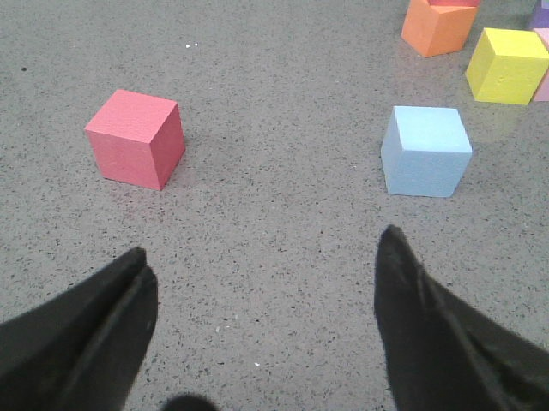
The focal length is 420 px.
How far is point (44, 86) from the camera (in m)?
0.504
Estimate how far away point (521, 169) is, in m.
0.424
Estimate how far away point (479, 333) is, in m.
0.075
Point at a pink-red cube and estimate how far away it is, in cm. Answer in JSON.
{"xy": [134, 133], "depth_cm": 35.7}
